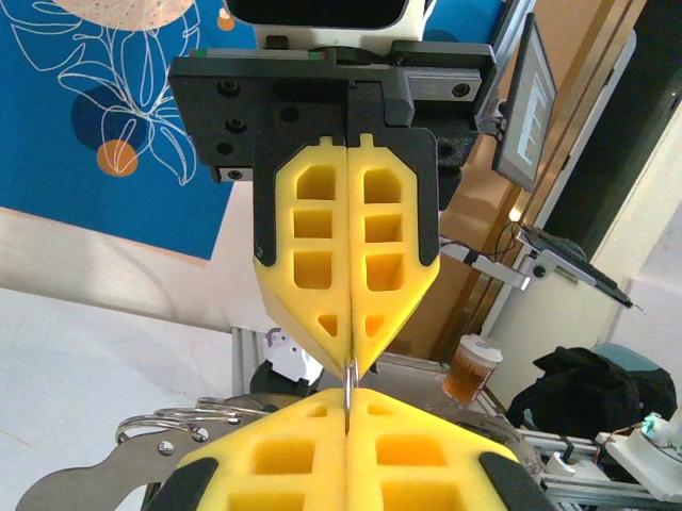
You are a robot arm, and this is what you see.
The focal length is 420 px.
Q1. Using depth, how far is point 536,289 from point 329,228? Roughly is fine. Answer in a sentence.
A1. As the crow flies, point 536,289 to point 329,228 is 249 centimetres.

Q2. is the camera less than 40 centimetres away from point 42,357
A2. No.

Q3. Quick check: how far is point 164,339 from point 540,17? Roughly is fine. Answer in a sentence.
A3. Taking depth into account, point 164,339 and point 540,17 are 103 centimetres apart.

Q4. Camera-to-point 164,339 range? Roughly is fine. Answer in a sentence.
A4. The image puts point 164,339 at a depth of 72 centimetres.

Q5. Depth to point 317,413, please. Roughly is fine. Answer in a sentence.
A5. The range from the camera to point 317,413 is 8 centimetres.

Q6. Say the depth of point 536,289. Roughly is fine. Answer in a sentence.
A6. The camera sees point 536,289 at a depth of 234 centimetres.

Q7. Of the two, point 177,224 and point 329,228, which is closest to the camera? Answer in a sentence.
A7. Of the two, point 177,224 and point 329,228, the one nearest the camera is point 329,228.

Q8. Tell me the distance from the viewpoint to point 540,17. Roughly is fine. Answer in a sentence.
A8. The range from the camera to point 540,17 is 92 centimetres.

